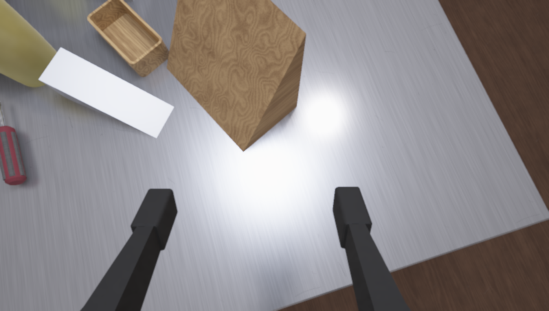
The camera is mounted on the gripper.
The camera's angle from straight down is 15°.
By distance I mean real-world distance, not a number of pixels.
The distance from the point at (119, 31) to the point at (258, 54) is 24.1 cm.
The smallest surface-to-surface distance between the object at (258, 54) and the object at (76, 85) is 2.6 cm.
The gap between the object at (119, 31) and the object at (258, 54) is 0.9 cm.
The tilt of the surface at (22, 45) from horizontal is 88°.
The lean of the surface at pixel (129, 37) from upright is 90°.
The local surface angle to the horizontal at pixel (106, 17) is 90°.
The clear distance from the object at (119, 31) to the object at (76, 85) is 2.0 cm.
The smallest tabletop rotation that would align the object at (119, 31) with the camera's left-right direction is 46°.
